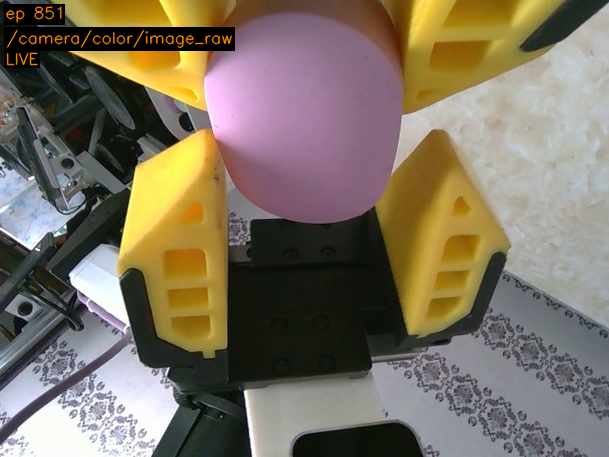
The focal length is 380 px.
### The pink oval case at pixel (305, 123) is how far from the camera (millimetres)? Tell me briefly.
Looks like 75 millimeters.

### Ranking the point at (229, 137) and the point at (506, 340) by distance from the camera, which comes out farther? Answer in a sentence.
It would be the point at (506, 340).

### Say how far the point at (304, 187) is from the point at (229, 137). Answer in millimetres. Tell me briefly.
Looks like 20 millimeters.

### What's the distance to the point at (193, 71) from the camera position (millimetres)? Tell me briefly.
Roughly 75 millimeters from the viewpoint.

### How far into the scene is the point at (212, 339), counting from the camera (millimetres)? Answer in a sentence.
The camera is 112 millimeters from the point at (212, 339).

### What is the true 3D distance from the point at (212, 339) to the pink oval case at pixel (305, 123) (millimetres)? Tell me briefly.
Best guess: 72 millimeters.

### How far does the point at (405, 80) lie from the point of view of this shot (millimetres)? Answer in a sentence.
I'd say 80 millimeters.

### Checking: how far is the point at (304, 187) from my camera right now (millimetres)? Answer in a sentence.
The depth is 88 millimeters.

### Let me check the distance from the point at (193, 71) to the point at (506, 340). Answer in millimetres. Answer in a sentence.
I'd say 734 millimeters.

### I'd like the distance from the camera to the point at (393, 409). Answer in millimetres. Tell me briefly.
614 millimeters.

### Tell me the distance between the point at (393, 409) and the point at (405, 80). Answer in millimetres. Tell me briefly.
642 millimeters

